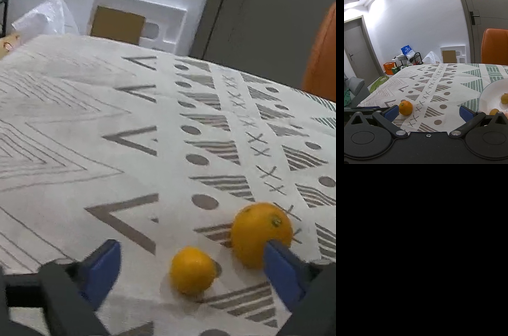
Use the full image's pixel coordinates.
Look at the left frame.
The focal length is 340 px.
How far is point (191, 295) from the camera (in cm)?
17.4
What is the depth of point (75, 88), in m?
0.304
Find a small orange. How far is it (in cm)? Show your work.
Position in the image: (192, 270)
Endpoints: (175, 290), (207, 254)
Size in pixels = sqrt((207 - 175)^2 + (290 - 254)^2) = 48 px
Physical size ≈ 2.6 cm
Distance from the camera = focal length * physical size / size in pixels = 340 * 2.6 / 48 = 18.4 cm
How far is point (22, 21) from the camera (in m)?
1.283
